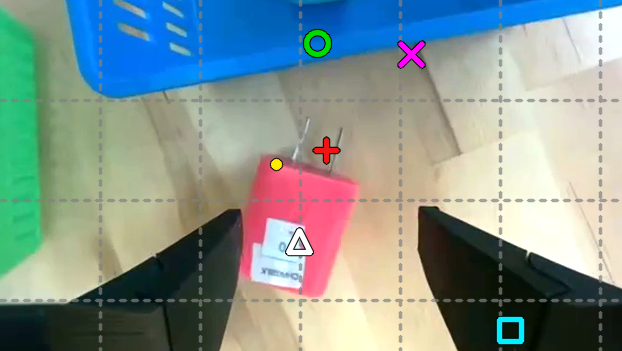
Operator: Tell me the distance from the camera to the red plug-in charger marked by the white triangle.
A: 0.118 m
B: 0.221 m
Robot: A
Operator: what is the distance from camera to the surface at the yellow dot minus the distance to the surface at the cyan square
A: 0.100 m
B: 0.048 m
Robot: B
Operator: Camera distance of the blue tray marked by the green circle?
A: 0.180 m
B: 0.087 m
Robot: B
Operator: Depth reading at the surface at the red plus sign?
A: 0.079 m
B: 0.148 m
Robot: B
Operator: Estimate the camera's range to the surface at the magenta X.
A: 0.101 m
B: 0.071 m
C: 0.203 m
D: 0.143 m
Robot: D
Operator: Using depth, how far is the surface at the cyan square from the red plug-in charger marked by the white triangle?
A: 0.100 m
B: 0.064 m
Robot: B
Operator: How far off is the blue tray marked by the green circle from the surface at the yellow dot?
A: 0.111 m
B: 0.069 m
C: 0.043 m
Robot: C
